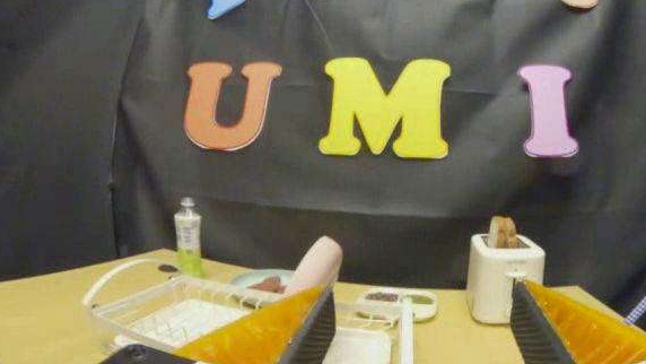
1. Which sits further from the lens, the white toaster @ x=497, y=276 or pixel x=492, y=156?
Looks like pixel x=492, y=156.
2. Would you say pixel x=277, y=313 sits under 9 centimeters away from the camera?
No
3. camera to pixel x=425, y=242 distance pls
It's roughly 92.2 centimeters from the lens.
4. Of the two, pixel x=166, y=312 and pixel x=382, y=68, which is closest to the camera?
Pixel x=166, y=312.
5. How much distance separates the camera from pixel x=599, y=217?
Close to 80.9 centimeters.
6. Does pixel x=530, y=39 fall at a range of less than 50 centimeters from the camera?
No
7. How far is pixel x=166, y=312 to the white toaster @ x=497, y=276?
They're about 58.2 centimeters apart.
